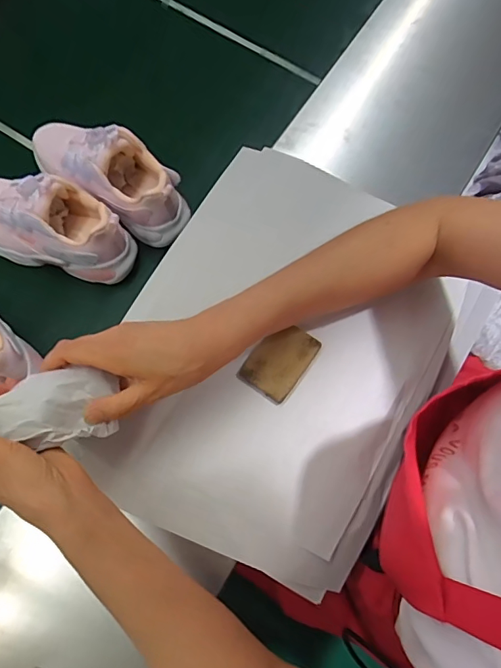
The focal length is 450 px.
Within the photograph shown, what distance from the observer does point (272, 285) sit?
15.01 inches

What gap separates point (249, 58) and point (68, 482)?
0.648m

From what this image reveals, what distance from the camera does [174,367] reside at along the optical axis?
34.7 centimetres

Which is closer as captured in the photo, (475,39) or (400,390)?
(400,390)

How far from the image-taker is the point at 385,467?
425 mm

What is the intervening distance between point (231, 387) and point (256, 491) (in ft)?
0.329

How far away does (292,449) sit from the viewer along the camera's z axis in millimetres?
415

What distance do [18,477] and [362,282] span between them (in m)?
0.305

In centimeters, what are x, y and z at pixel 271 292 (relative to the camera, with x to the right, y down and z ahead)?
(1.6, -3.2, 37.5)

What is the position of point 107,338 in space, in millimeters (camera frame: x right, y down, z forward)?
(-113, 5, 348)

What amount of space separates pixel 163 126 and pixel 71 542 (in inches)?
27.43

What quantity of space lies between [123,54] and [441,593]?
0.821m

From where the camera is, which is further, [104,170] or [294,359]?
[104,170]

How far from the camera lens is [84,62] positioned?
0.758m

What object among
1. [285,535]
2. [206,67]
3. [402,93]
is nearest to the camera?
[285,535]

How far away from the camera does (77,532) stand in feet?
0.945

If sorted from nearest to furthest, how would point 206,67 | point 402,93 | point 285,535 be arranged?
point 285,535 → point 402,93 → point 206,67

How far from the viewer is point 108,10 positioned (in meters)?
0.715

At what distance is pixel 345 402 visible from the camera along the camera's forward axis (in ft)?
1.444

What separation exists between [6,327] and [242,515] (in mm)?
331

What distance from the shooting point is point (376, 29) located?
66.1cm

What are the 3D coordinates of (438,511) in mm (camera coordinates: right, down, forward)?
(125, 120, 296)

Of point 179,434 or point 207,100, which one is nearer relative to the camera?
point 179,434
